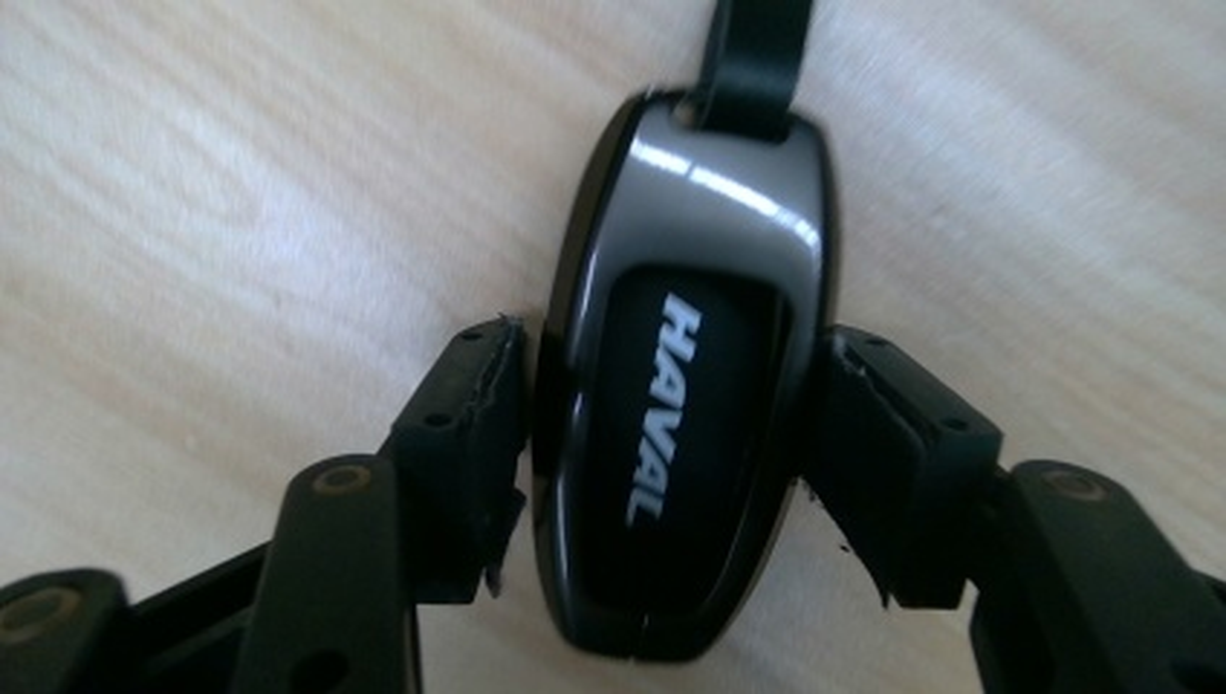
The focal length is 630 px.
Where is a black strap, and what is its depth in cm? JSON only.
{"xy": [764, 33], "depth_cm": 7.6}
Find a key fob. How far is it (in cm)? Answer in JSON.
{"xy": [692, 302], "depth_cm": 7.9}
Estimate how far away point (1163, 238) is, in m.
0.10
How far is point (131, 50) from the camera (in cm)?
9.5
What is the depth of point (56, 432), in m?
0.11
